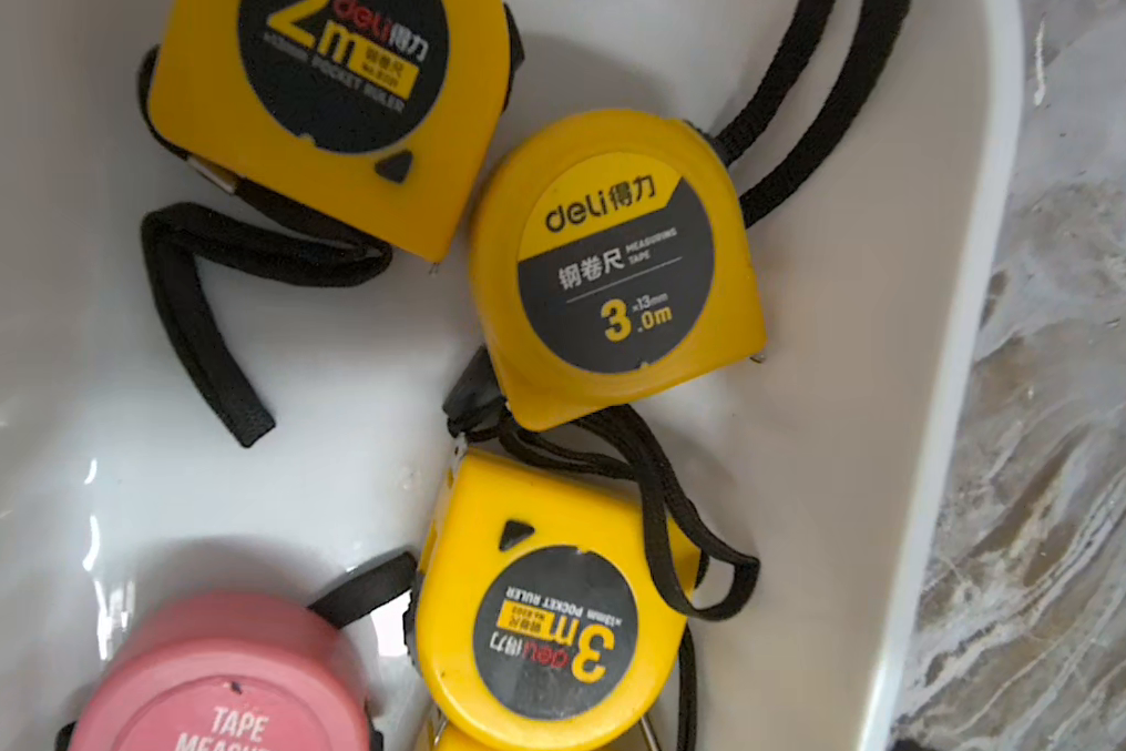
Operator: What gripper opening do I need for the small yellow tape measure at pixel (611,270)?
Robot: I'd put it at 2.1 inches.
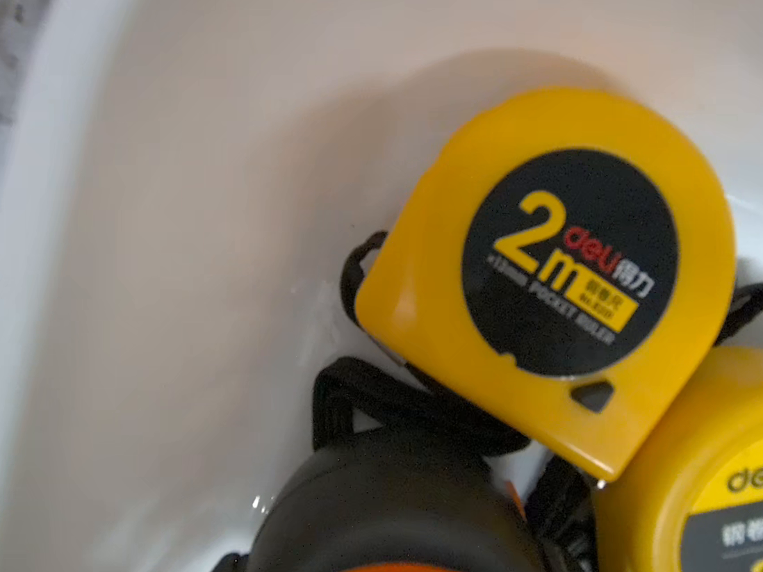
Operator: What gripper opening do I need for the tape measure at pixel (550,280)?
Robot: I'd put it at 2.2 inches.
